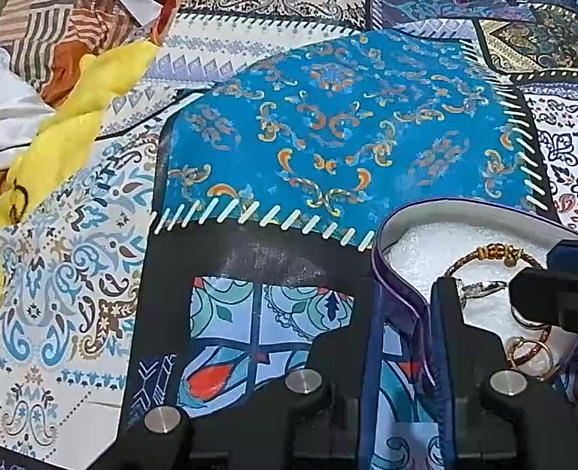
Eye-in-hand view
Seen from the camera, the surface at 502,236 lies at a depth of 19.7 cm.
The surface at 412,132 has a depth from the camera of 26.4 cm.
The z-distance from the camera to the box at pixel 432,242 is 20.1 cm.
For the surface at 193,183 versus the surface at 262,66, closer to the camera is the surface at 193,183.
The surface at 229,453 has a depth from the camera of 7.0 cm.
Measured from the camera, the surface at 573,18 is 41.2 cm away.
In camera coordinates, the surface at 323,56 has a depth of 31.5 cm.
